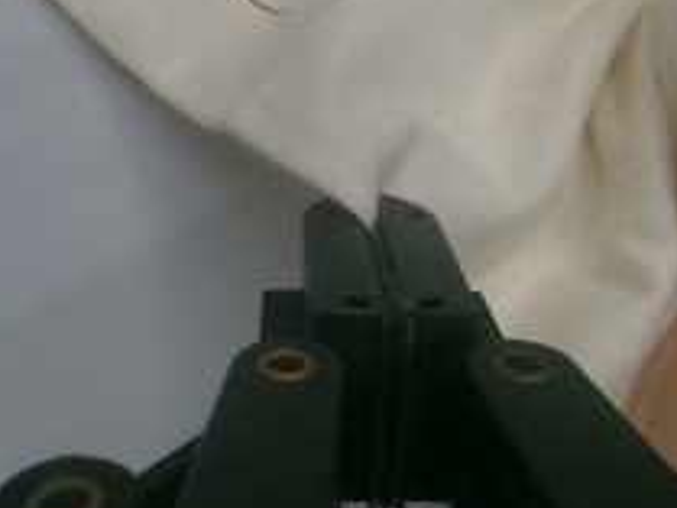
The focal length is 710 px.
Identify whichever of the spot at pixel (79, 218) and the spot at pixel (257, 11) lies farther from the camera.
When the spot at pixel (79, 218) and the spot at pixel (257, 11) are compared by camera distance, the farther is the spot at pixel (257, 11).
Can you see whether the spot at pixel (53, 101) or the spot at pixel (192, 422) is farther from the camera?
Of the spot at pixel (53, 101) and the spot at pixel (192, 422), the one with the larger depth is the spot at pixel (53, 101).
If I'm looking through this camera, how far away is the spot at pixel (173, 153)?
The depth of the spot at pixel (173, 153) is 12.4 centimetres.
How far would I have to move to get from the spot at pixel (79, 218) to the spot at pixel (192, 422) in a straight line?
The distance separating the spot at pixel (79, 218) and the spot at pixel (192, 422) is roughly 4.0 centimetres.
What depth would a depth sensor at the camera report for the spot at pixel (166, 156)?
The range from the camera to the spot at pixel (166, 156) is 12.4 centimetres.
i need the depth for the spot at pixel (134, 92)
The spot at pixel (134, 92) is at a depth of 12.8 centimetres.
